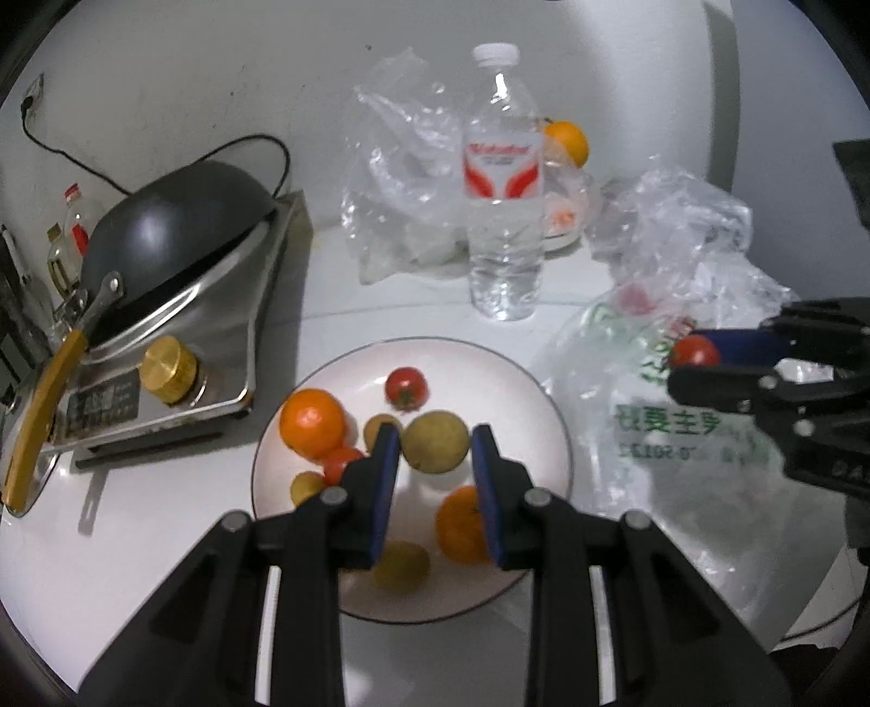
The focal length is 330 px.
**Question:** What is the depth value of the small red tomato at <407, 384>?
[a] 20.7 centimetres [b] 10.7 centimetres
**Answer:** a

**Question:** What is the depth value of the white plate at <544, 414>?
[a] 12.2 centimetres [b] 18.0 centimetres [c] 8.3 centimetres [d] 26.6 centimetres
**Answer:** b

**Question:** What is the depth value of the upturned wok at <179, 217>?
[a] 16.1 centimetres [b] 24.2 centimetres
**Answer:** b

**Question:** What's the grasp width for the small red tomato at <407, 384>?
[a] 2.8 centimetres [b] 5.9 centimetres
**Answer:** a

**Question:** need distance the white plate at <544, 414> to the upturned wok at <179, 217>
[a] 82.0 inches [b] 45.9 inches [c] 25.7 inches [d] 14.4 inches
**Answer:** d

